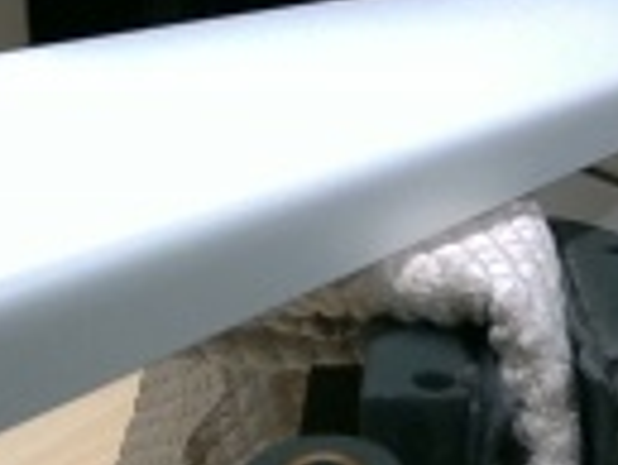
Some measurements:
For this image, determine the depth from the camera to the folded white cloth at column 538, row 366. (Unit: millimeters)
Approx. 86 millimeters
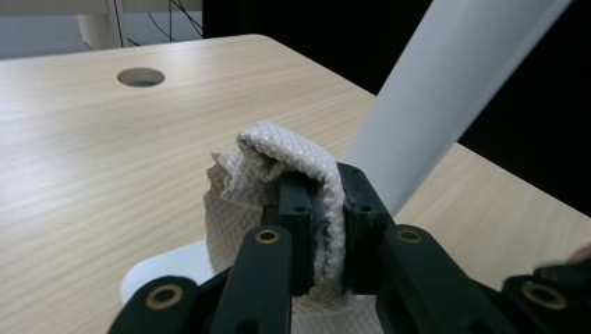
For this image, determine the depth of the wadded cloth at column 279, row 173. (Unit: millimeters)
Approx. 102 millimeters
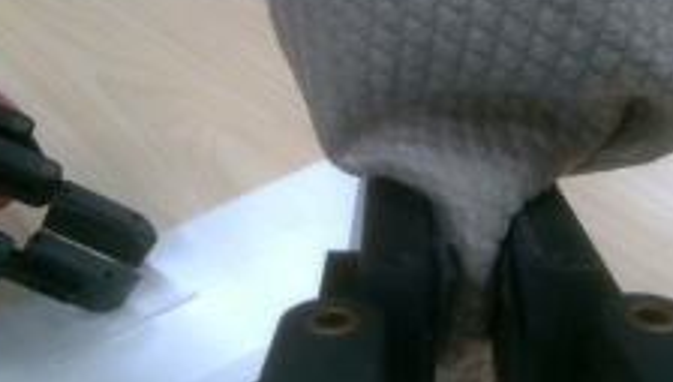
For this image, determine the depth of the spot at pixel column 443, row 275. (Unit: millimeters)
Approx. 85 millimeters
